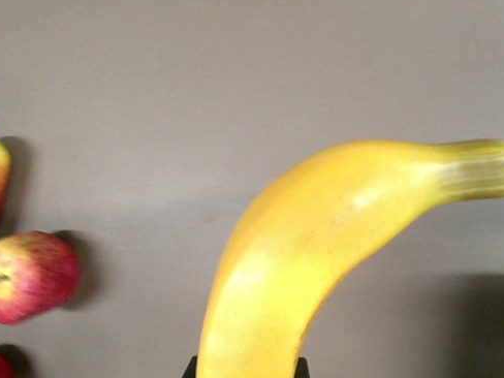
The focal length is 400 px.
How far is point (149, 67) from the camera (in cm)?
32.9
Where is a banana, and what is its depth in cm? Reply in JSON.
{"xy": [335, 209], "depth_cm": 11.2}
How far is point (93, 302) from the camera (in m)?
0.35
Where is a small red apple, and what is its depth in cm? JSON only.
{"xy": [23, 276], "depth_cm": 29.4}
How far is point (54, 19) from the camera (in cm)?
34.0
